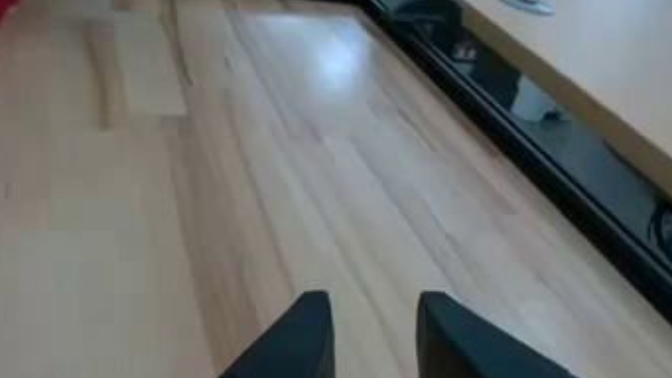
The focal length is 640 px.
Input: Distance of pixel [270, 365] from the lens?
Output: 76 mm
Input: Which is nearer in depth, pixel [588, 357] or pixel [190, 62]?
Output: pixel [588, 357]
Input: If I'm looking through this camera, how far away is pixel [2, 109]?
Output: 407 mm
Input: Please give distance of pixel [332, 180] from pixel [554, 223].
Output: 160 mm
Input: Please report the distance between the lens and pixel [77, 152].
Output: 387 mm
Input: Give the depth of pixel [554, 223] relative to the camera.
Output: 453 mm
